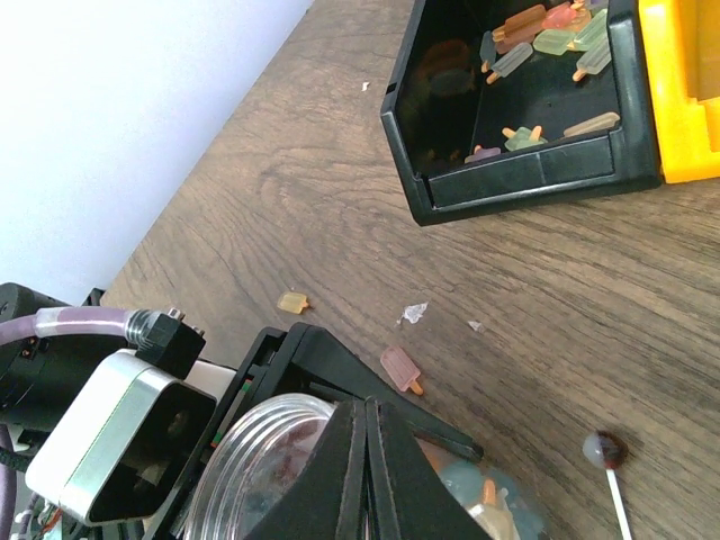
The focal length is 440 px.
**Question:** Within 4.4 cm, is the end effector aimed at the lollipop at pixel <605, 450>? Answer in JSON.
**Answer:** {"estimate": false}

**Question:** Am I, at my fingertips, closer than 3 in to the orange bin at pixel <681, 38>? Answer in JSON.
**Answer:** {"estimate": false}

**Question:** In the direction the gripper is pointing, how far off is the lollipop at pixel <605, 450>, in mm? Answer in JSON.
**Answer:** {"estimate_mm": 47}

